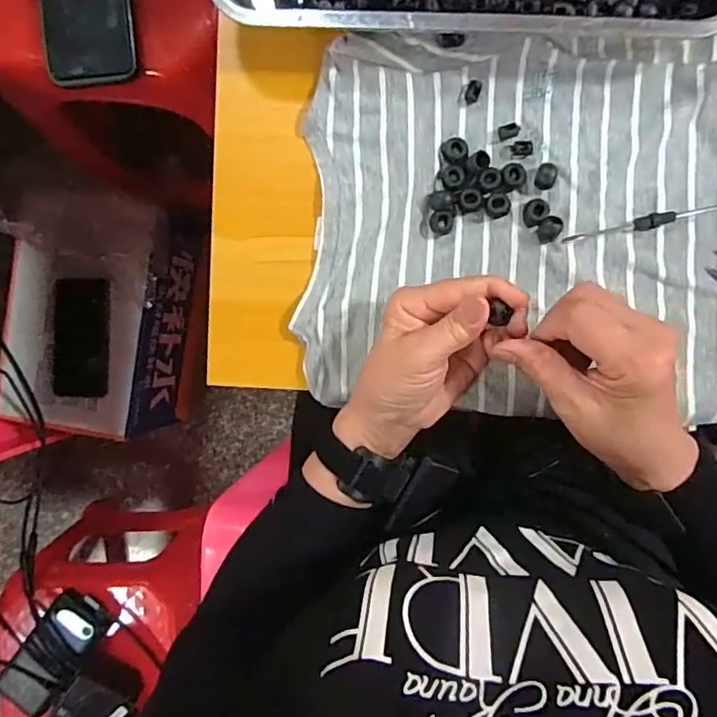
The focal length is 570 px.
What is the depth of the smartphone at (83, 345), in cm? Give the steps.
Edge pixels: (82, 278), (79, 398)
Actual size across the line of sight ≈ 17.2 cm
Apparent size = √((82 - 79)² + (398 - 278)²) = 120 px
Depth = focal length × actual size / apparent size = 570 × 17.2 / 120 = 81.7 cm
